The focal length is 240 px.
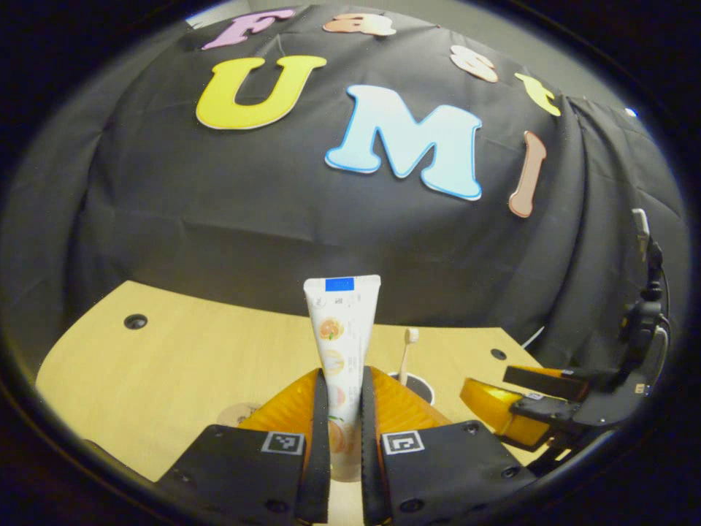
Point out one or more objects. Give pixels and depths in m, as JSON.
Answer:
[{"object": "table", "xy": [192, 357], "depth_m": 0.317}, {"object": "toothpaste", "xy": [341, 329], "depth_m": 0.099}]

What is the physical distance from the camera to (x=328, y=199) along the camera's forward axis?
522 mm

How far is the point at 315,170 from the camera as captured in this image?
1.635 feet

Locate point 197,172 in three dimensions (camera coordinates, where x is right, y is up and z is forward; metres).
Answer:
(-0.373, 0.259, 0.446)

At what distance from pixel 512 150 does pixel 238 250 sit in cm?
87.0

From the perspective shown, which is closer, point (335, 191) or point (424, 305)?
point (335, 191)

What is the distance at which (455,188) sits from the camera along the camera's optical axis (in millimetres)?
542

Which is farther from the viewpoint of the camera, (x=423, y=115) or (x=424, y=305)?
(x=424, y=305)

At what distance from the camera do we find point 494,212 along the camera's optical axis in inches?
22.94

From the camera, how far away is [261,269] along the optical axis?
21.43 inches

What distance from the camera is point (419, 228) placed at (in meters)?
0.57

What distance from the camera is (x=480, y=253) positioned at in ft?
2.02

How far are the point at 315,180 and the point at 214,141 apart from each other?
11.58 inches

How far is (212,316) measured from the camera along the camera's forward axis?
0.45m

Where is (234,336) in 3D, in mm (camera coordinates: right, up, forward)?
(-238, -170, 415)

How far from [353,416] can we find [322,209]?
493 mm

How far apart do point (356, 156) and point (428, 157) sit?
18.5 cm
